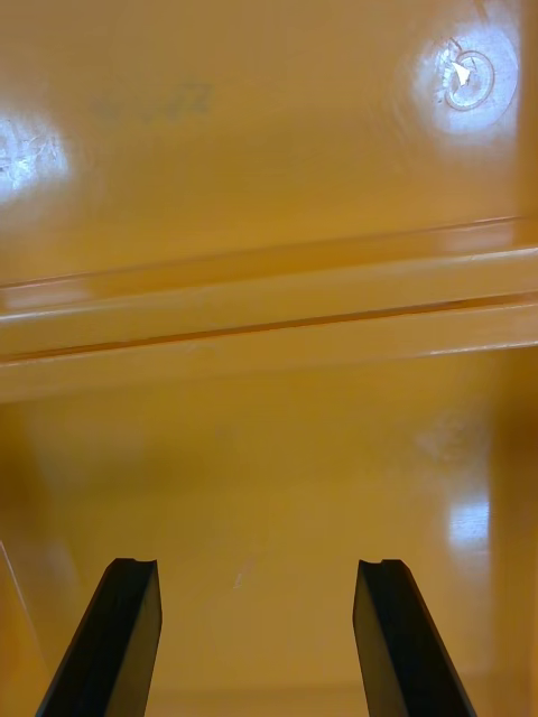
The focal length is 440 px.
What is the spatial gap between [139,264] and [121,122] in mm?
60

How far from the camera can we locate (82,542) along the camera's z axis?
251 mm

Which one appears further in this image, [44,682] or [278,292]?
[44,682]

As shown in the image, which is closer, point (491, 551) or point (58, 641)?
point (491, 551)

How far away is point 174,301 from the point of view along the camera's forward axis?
0.469ft

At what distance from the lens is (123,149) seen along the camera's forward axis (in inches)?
7.43

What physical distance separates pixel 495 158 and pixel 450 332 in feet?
0.317

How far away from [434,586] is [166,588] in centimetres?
15.5

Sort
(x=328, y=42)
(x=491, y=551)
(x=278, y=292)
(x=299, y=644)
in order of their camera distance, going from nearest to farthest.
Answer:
(x=278, y=292) < (x=328, y=42) < (x=491, y=551) < (x=299, y=644)

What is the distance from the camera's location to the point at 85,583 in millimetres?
259

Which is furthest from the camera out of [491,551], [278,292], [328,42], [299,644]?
[299,644]

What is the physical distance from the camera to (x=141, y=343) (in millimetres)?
147

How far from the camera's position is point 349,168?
18.8 centimetres

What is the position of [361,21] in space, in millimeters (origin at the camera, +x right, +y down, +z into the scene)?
(40, -132, 171)

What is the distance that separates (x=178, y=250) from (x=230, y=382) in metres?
0.067

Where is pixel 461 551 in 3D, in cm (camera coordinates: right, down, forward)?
(11.1, 10.7, 24.2)

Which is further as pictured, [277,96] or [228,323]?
[277,96]

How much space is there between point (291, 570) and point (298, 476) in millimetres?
61

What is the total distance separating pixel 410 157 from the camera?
18.5cm

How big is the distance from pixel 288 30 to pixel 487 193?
0.106m

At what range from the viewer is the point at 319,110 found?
0.595 ft

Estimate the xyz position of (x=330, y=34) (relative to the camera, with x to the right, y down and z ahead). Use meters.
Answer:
(0.028, -0.128, 0.173)

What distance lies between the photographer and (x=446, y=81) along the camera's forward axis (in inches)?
6.94
